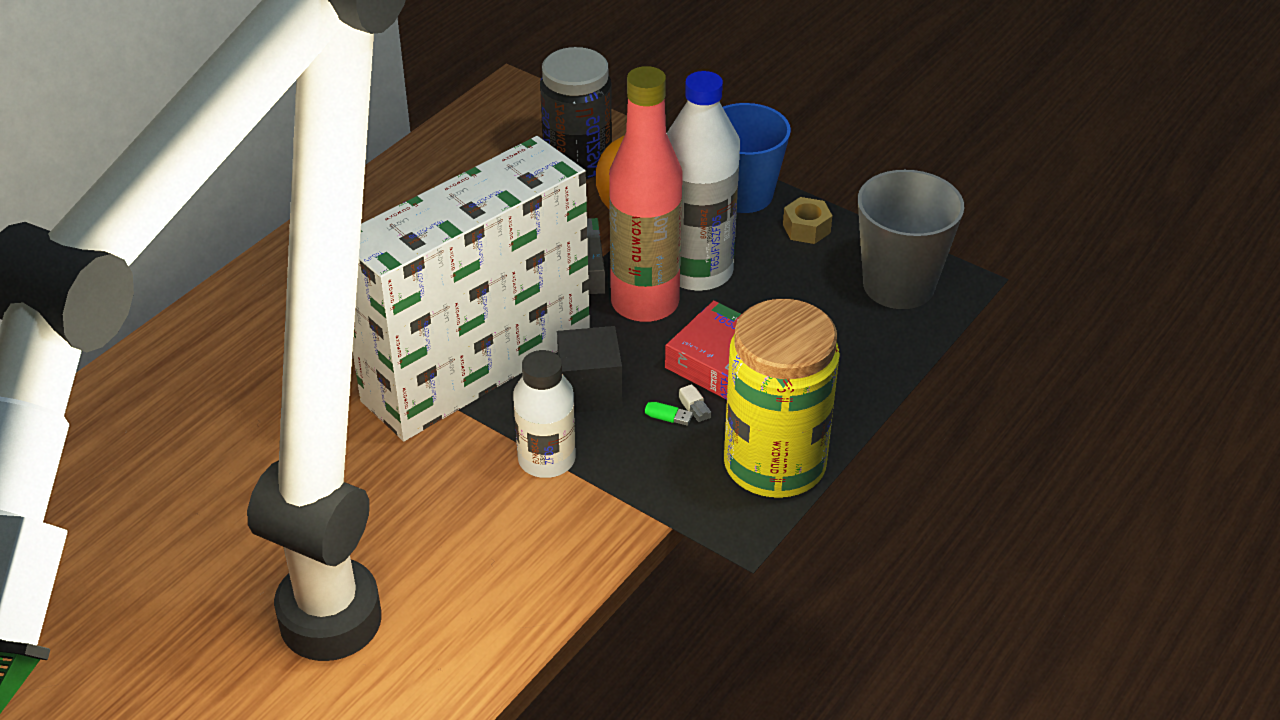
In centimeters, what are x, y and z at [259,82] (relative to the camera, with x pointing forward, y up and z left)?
(93.1, 15.3, 21.0)

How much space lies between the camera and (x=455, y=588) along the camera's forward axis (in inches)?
48.90

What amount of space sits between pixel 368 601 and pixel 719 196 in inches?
18.10

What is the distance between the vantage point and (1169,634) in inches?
82.73

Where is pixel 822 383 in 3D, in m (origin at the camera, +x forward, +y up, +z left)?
(1.226, -0.017, -0.133)

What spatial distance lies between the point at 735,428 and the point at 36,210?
68.6cm

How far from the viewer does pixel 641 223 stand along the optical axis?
4.515ft

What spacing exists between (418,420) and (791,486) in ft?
0.99

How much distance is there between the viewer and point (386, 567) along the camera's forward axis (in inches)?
49.46

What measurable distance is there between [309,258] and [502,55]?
6.756 feet

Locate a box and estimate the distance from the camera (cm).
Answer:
(469, 284), 129.8 cm

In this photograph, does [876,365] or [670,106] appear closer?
[876,365]

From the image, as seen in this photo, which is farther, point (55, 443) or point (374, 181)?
point (374, 181)

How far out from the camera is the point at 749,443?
4.160 ft

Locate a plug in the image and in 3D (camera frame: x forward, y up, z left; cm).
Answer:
(694, 403), at (136.4, -3.5, -4.4)

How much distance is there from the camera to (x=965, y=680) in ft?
6.73

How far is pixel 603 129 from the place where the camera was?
156.2 centimetres

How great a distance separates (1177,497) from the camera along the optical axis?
7.433ft

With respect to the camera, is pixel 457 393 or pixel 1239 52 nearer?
pixel 457 393
